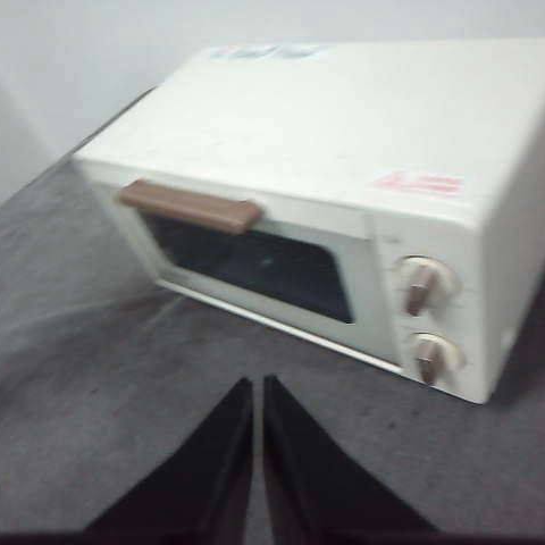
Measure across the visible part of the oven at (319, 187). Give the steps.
True size ≈ 27.0 cm
Edges: (268, 325), (374, 44)
Apparent size = √((374 - 268)² + (325 - 44)²) = 300 px
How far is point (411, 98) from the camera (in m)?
0.364
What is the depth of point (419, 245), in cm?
29.5
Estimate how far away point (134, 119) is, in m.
0.486
